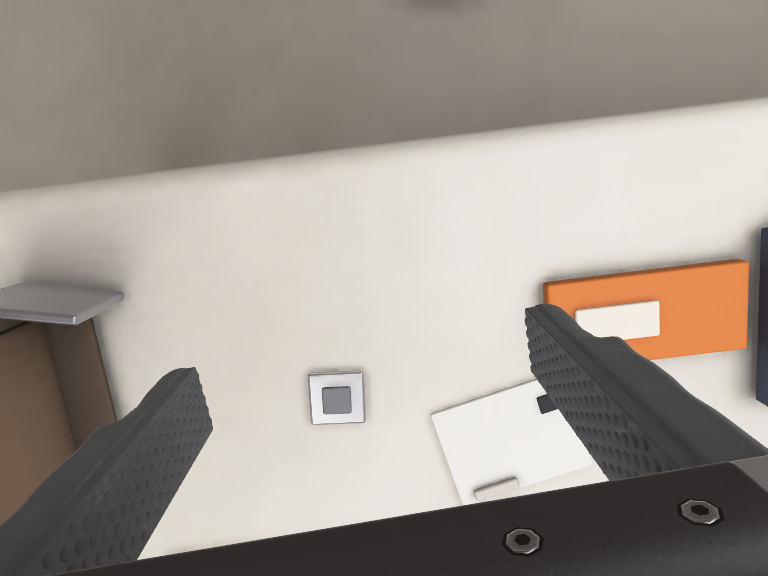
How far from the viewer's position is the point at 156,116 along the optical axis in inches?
39.63

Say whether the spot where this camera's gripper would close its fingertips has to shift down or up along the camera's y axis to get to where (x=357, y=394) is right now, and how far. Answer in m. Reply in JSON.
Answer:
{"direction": "down", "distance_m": 0.039}

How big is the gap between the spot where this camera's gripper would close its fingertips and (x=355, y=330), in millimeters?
150

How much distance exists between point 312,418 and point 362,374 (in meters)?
0.043

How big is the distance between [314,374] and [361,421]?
0.140 feet

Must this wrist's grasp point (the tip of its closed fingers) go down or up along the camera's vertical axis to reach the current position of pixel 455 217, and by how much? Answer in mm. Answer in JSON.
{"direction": "up", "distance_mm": 69}

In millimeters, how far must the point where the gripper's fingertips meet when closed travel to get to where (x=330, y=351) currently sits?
155

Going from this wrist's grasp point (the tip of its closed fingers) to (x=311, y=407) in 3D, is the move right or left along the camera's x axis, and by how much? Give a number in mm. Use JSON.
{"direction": "left", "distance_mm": 39}

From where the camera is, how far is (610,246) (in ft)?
1.066

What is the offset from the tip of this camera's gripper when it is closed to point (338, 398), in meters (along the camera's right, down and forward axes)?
(-0.022, 0.041, 0.151)

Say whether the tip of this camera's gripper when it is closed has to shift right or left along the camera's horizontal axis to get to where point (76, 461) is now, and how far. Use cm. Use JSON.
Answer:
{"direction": "left", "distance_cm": 6.6}

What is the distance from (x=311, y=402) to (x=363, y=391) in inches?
1.31

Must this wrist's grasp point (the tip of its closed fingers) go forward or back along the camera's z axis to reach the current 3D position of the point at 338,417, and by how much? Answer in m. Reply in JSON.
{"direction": "forward", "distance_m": 0.157}

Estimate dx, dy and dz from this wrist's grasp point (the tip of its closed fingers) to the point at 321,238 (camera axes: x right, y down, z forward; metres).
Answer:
(-0.031, -0.057, 0.137)

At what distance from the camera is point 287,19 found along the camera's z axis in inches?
38.40

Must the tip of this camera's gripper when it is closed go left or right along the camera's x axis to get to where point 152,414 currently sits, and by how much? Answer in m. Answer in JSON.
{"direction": "left", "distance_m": 0.057}

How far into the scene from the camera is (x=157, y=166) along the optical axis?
102.6cm

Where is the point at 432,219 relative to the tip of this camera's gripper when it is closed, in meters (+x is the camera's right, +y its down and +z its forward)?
(0.035, -0.068, 0.136)

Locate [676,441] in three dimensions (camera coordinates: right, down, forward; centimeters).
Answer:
(5.1, 2.7, 9.4)

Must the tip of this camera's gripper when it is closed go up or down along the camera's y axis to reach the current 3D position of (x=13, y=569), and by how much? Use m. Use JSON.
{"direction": "down", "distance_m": 0.021}
